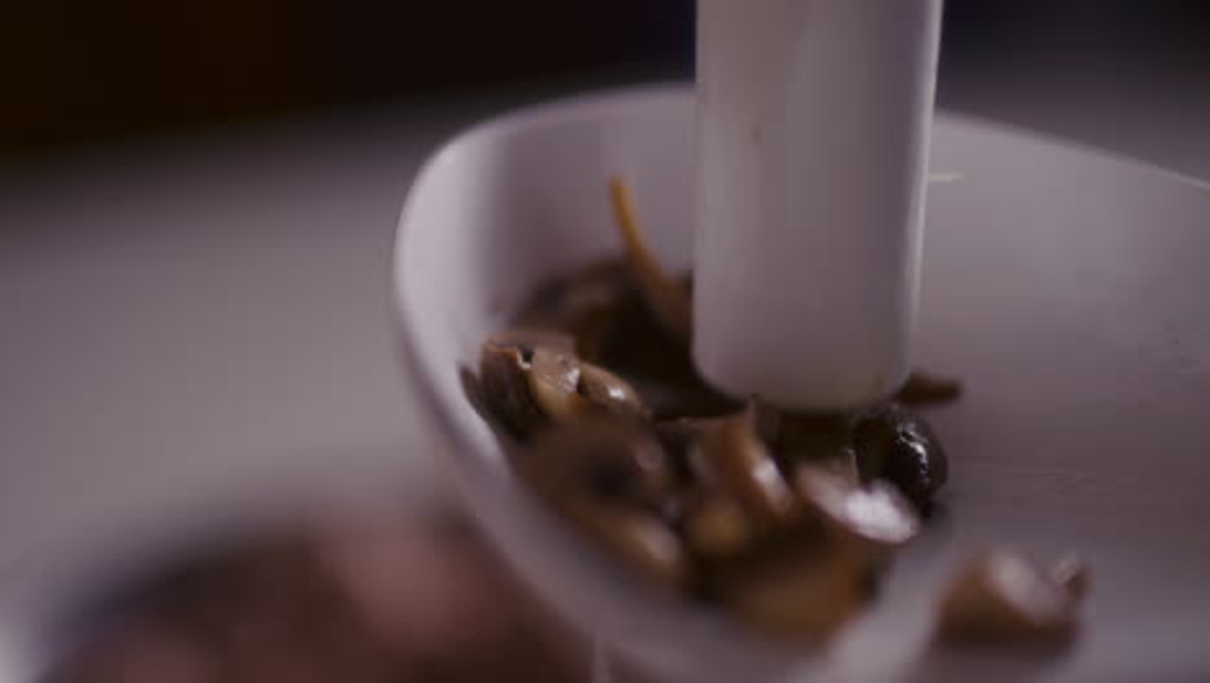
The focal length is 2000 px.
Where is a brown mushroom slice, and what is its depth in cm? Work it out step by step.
Position in the image: (546, 384)
Edges: (479, 366), (642, 404)
Span in pixels = sqrt((642 - 479)^2 + (404 - 366)^2) = 167 px
Actual span ≈ 2.8 cm
Depth = focal length * actual span / span in pixels = 2000 * 2.8 / 167 = 33.5 cm
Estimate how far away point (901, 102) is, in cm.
32.8
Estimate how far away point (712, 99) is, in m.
0.34
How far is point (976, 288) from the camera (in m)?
0.38
